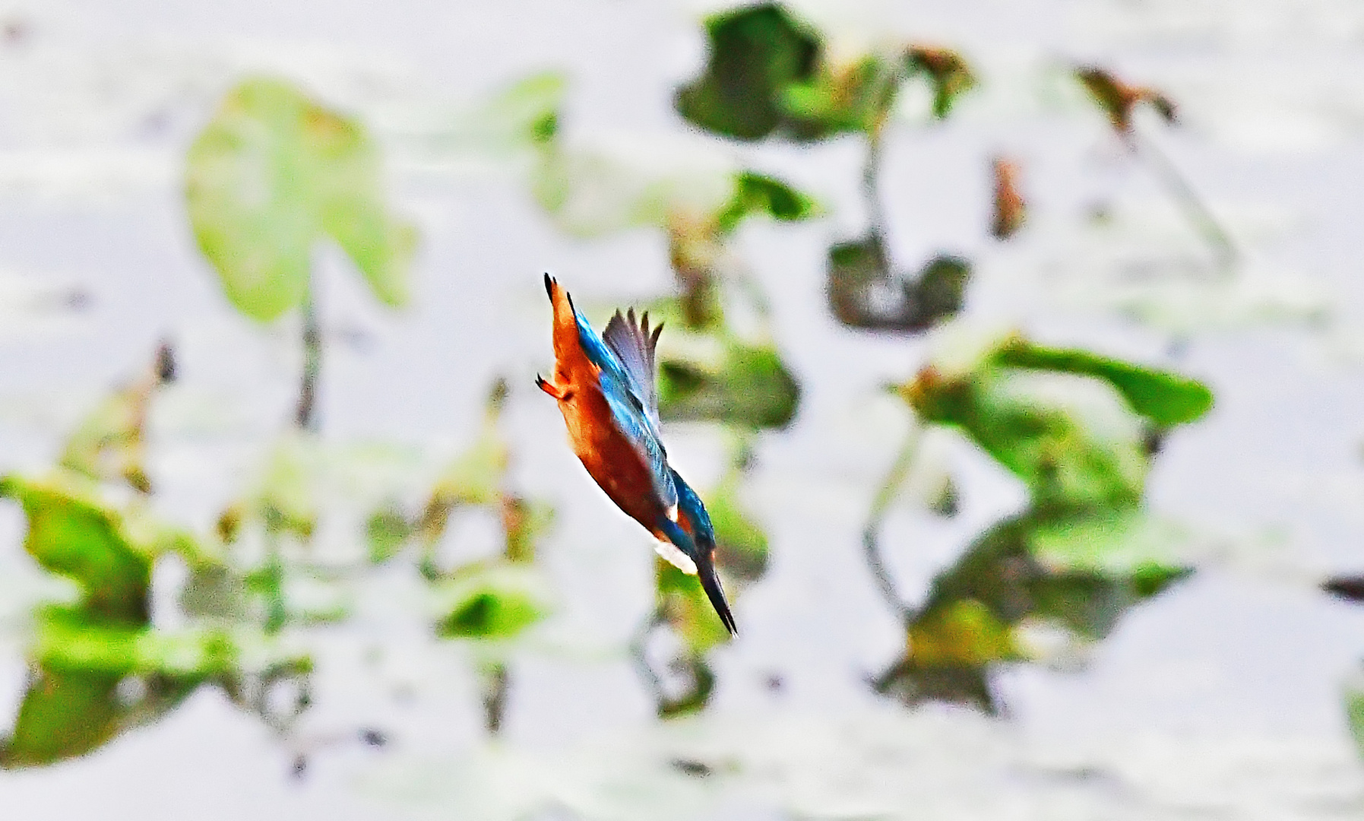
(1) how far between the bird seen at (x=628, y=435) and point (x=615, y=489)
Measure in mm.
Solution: ~23 millimeters
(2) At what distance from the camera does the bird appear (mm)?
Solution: ~1017 millimeters
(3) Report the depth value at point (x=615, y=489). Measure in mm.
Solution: ~1012 millimeters
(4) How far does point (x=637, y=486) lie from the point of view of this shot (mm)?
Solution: ~1013 millimeters
